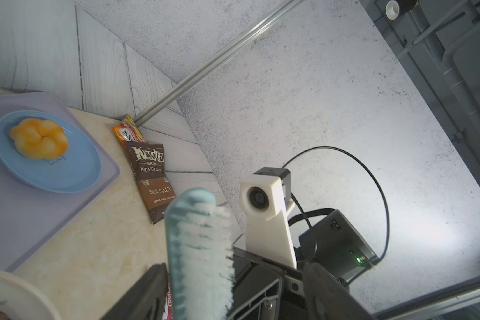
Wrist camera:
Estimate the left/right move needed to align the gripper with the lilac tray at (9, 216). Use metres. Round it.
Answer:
left by 0.37
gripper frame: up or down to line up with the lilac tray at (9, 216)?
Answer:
down
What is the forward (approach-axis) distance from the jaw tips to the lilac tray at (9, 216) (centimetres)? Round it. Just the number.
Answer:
18
